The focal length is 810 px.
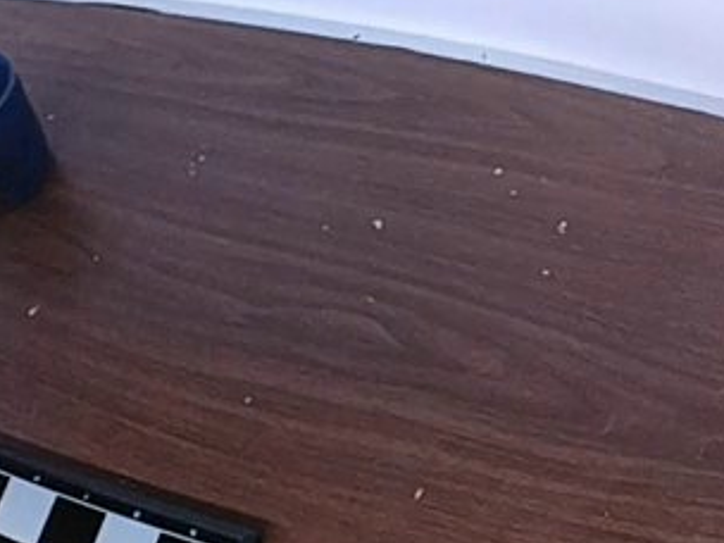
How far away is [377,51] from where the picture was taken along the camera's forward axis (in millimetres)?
594

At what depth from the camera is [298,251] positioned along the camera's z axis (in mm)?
491

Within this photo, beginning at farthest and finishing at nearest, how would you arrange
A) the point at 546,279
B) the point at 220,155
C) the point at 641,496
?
the point at 220,155
the point at 546,279
the point at 641,496

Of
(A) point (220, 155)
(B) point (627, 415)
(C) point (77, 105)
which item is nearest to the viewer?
(B) point (627, 415)

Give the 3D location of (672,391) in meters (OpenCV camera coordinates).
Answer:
(0.168, 0.066, 0.414)

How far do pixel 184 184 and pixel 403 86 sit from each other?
0.169 meters

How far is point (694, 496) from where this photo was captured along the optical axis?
1.242 ft

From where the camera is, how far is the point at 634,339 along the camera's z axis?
435 mm

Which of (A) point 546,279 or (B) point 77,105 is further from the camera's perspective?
(B) point 77,105

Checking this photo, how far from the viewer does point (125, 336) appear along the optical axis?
46.7 centimetres

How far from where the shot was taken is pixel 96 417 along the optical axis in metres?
0.438

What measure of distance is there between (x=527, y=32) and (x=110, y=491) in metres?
0.424

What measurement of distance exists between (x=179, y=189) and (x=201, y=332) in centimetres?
11.5

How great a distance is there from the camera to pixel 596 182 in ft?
1.647

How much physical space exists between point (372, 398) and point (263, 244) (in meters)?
0.126

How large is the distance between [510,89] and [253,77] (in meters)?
0.189

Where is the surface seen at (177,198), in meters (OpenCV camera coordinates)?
(-0.122, -0.048, 0.526)

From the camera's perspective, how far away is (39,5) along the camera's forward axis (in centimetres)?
68.4

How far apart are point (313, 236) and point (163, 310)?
102 millimetres

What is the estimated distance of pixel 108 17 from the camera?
657 mm

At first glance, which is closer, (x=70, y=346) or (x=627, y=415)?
(x=627, y=415)

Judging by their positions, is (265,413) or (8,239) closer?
(265,413)

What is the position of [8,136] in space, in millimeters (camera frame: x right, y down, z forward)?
(-232, -87, 492)
